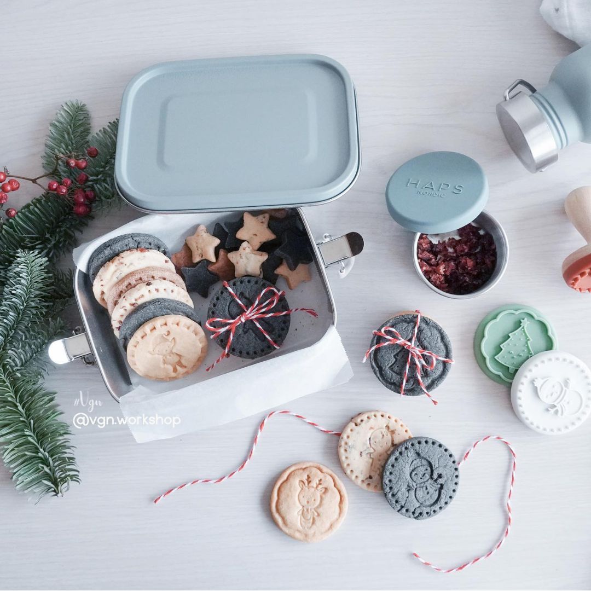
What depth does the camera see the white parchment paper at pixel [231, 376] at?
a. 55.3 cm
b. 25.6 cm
a. 55.3 cm
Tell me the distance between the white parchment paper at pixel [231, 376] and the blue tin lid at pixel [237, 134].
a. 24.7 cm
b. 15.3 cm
b. 15.3 cm
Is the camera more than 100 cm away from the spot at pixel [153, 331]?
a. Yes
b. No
b. No
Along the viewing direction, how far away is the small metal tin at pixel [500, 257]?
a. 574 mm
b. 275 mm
a. 574 mm
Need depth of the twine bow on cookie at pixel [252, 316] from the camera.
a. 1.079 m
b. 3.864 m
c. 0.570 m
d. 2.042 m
c. 0.570 m
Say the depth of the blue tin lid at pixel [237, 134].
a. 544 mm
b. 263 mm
a. 544 mm
